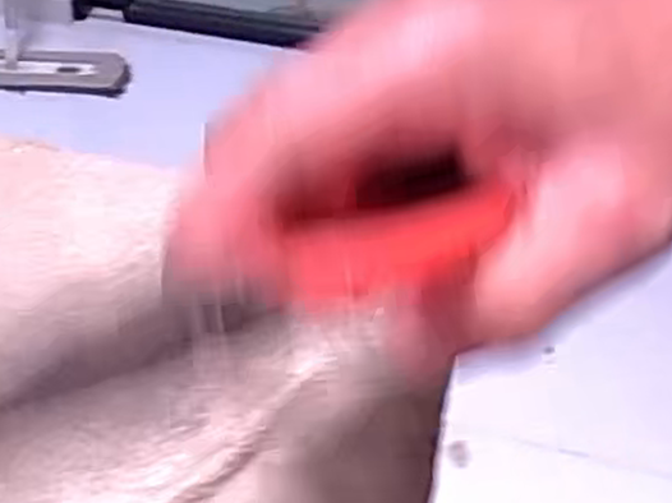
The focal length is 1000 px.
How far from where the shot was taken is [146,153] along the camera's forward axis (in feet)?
5.64

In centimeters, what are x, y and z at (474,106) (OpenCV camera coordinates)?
(3.0, -3.2, 22.3)

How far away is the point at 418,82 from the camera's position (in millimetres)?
220

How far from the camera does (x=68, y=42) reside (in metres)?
1.76

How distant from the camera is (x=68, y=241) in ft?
1.27

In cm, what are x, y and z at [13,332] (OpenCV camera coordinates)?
(-11.5, 2.9, 35.0)

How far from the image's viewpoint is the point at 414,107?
222 millimetres

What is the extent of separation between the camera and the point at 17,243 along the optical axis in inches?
15.06

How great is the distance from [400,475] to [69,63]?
1540 mm

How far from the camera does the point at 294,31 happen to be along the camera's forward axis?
182.8 centimetres

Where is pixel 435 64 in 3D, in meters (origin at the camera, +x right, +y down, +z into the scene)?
(0.022, -0.042, 0.220)

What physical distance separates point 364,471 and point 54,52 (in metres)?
1.57

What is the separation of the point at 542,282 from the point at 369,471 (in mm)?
115

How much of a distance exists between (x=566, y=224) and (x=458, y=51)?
0.146 feet

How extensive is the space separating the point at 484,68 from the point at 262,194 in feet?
0.18

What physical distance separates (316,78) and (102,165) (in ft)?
0.74

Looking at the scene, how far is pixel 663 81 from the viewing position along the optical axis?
235 mm

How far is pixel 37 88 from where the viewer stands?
1669mm
